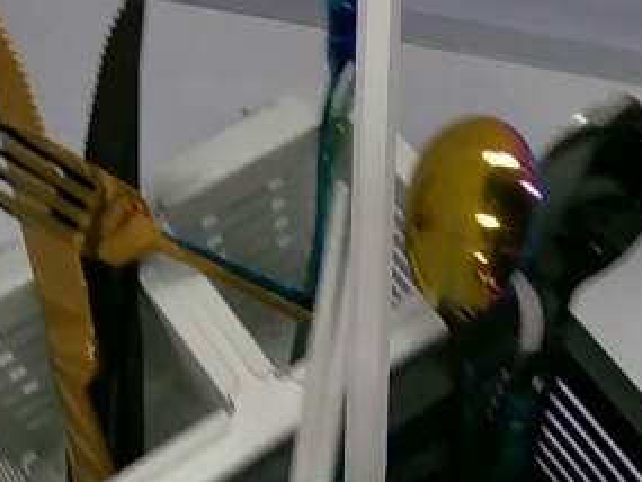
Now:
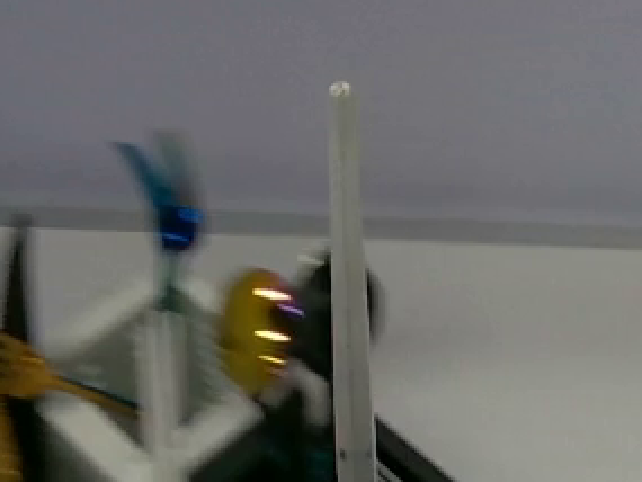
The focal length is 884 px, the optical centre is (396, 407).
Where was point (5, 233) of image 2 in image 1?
[119, 3]
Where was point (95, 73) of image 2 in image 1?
out of view
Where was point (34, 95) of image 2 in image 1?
out of view
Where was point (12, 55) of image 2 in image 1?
out of view
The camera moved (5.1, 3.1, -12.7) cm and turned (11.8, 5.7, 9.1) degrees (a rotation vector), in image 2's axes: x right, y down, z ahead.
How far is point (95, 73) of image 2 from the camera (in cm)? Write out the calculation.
In image 1: out of view, so can't triangulate
Estimated depth ≈ 57.2 cm
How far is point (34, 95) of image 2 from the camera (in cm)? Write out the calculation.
In image 1: out of view, so can't triangulate
Estimated depth ≈ 58.6 cm
